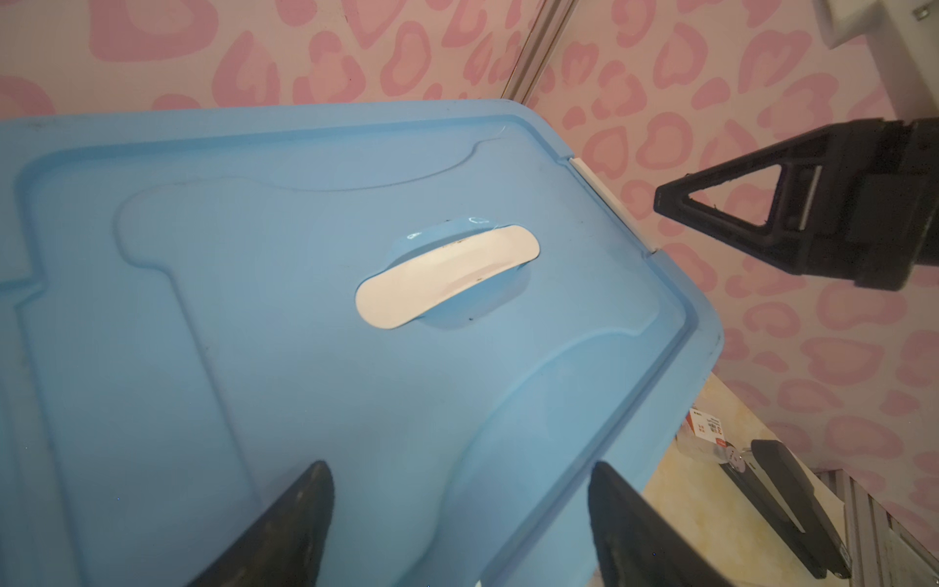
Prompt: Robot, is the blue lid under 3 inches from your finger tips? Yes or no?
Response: no

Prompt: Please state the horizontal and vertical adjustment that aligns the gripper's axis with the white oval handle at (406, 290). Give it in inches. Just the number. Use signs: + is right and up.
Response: (-0.8, 0.9)

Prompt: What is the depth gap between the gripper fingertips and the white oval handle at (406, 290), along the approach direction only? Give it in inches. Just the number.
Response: 2.7

